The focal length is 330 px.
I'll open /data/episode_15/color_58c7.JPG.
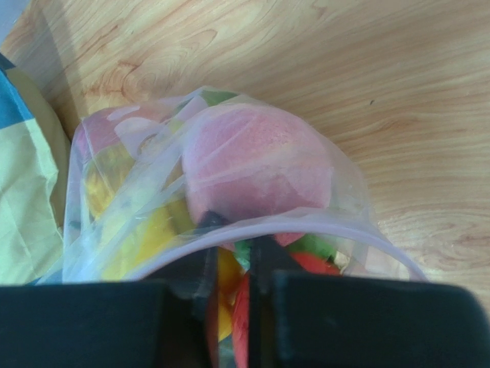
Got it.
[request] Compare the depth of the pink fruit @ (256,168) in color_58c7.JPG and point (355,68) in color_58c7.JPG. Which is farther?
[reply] Point (355,68) in color_58c7.JPG.
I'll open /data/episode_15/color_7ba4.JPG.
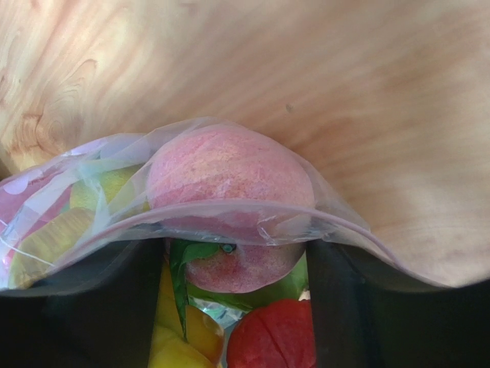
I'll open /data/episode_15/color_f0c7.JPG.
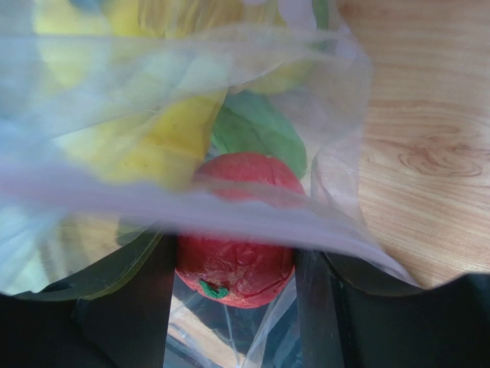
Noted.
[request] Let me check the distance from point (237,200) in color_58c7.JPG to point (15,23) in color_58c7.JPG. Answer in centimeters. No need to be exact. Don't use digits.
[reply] Fifty centimetres.
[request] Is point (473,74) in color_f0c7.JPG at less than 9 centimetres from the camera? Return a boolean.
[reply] False
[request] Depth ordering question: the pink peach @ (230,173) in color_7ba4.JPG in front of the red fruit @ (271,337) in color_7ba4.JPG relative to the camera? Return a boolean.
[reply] True
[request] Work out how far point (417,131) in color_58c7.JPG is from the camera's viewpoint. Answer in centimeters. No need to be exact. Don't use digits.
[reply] Twenty centimetres.
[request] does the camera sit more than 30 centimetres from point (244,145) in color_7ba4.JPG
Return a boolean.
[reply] False
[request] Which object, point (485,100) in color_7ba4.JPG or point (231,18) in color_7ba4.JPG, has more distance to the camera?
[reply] Point (231,18) in color_7ba4.JPG.
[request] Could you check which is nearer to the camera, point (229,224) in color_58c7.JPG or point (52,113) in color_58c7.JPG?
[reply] Point (229,224) in color_58c7.JPG.
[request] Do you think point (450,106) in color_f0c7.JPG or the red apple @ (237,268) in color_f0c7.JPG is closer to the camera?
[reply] The red apple @ (237,268) in color_f0c7.JPG.
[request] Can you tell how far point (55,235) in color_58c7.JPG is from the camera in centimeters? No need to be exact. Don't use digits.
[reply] Forty-one centimetres.
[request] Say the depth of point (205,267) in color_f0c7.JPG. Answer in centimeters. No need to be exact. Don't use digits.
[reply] Thirteen centimetres.
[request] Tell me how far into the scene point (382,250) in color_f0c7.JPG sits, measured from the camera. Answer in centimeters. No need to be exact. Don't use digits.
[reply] Twenty-six centimetres.
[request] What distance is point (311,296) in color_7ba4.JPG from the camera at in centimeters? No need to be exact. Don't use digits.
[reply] Thirteen centimetres.
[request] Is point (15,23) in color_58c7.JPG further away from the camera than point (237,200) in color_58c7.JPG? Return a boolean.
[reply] True
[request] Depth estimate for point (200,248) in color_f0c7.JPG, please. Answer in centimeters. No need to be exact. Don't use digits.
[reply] Thirteen centimetres.
